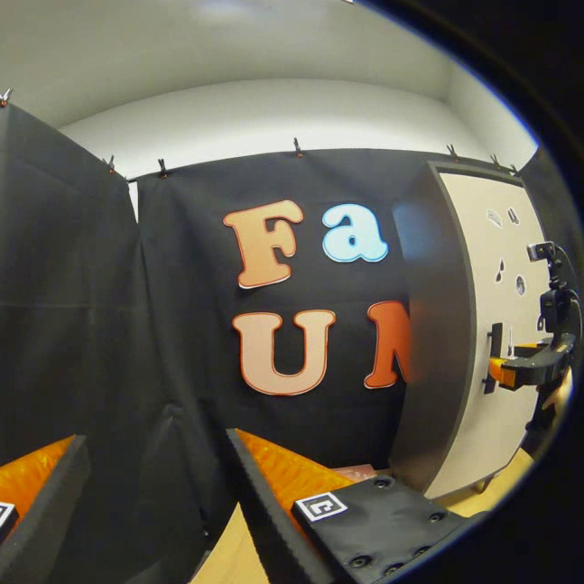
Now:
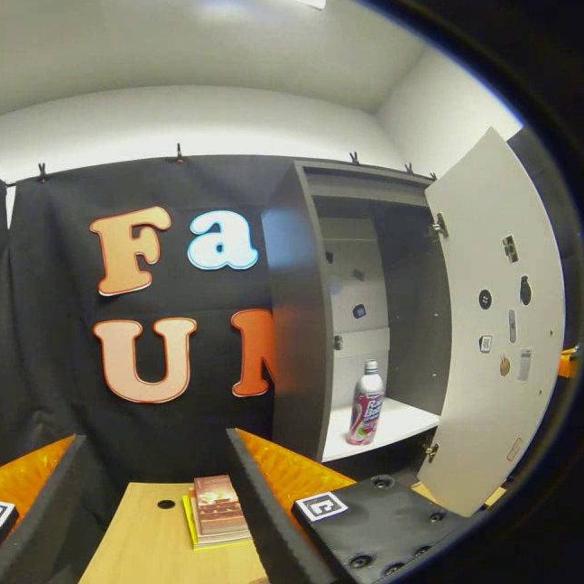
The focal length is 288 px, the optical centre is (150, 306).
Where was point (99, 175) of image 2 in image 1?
[223, 169]
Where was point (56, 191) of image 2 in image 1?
[180, 186]
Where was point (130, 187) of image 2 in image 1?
[256, 181]
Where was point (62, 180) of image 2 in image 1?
[184, 175]
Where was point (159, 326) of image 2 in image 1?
[299, 318]
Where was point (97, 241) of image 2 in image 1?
[233, 234]
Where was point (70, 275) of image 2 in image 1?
[207, 268]
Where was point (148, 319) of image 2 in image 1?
[288, 311]
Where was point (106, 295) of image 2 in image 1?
[245, 288]
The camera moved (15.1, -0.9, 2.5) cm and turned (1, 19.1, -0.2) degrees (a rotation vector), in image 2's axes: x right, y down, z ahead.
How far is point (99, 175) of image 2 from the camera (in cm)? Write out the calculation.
In image 1: (223, 169)
Lens distortion: too large to triangulate
Depth by eye ≈ 105.0 cm
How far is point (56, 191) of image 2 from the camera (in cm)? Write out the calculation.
In image 1: (180, 186)
Lens distortion: too large to triangulate
Depth by eye ≈ 106.3 cm
